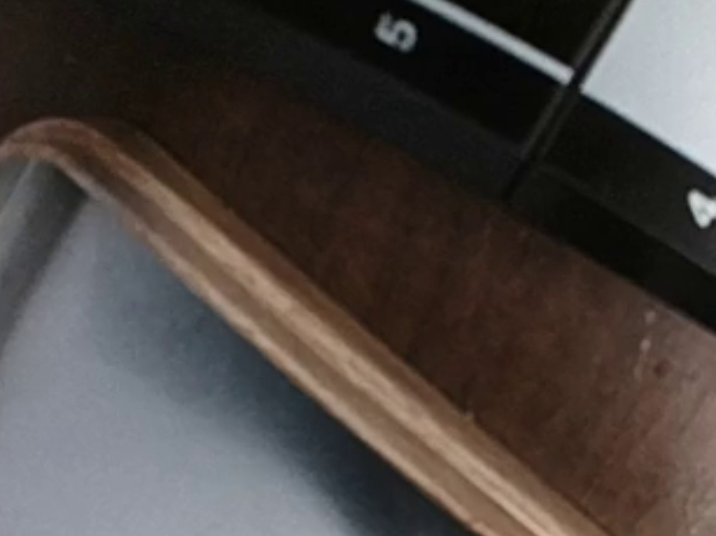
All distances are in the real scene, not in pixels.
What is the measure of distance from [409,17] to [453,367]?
0.043 meters

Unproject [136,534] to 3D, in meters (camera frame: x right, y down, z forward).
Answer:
(-0.033, 0.038, 0.108)

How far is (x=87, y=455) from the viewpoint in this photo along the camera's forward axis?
107 millimetres

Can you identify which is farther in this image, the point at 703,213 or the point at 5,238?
the point at 5,238

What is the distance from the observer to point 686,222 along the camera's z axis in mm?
70

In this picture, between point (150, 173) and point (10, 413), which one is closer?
point (150, 173)

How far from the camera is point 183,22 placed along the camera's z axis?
7.8 centimetres

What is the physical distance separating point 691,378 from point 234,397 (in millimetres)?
57

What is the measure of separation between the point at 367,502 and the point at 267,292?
0.032 metres

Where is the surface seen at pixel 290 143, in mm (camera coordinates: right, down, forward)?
(-8, -15, 93)

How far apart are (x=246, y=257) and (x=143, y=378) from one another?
27 millimetres

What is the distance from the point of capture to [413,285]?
0.305ft

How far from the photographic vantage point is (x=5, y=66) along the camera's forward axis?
0.324 ft

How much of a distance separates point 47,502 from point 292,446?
0.140ft

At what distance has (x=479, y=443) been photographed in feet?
0.294

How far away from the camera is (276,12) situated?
0.243ft

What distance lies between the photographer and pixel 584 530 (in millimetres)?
90

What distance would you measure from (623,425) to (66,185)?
7.7 cm

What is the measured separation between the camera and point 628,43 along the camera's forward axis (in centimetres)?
6.8

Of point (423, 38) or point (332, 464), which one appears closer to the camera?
point (423, 38)

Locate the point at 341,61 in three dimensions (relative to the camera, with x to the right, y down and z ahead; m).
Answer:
(-0.002, -0.020, 0.074)
